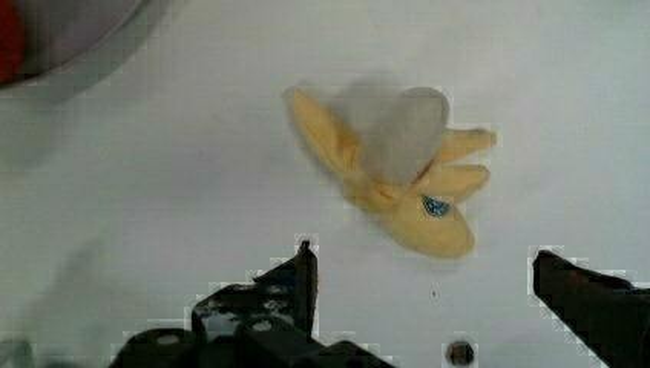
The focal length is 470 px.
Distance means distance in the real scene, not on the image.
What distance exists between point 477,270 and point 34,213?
27.8 cm

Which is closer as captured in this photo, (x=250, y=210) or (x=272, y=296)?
(x=272, y=296)

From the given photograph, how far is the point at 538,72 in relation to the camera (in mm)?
295

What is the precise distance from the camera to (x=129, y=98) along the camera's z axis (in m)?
0.309

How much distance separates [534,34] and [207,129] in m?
0.216

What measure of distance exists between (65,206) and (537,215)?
0.959 feet

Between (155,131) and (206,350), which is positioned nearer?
(206,350)

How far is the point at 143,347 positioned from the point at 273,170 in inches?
8.10

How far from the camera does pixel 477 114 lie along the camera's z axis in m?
0.296

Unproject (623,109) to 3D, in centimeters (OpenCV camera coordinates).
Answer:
(17.9, -4.2, 29.1)

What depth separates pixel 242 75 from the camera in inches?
12.10

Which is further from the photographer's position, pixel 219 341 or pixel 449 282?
pixel 449 282

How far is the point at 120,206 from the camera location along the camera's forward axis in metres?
0.297

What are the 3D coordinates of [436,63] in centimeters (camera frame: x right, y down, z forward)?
(6.6, -7.4, 30.2)

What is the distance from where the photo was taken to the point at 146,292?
0.288 meters

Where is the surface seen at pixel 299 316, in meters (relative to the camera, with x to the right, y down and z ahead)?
(-0.008, 0.033, 0.113)

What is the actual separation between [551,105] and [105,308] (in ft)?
0.987

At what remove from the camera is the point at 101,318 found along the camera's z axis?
0.952 feet

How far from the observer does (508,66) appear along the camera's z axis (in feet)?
0.977

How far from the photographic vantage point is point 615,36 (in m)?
0.298

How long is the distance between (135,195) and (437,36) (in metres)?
0.217
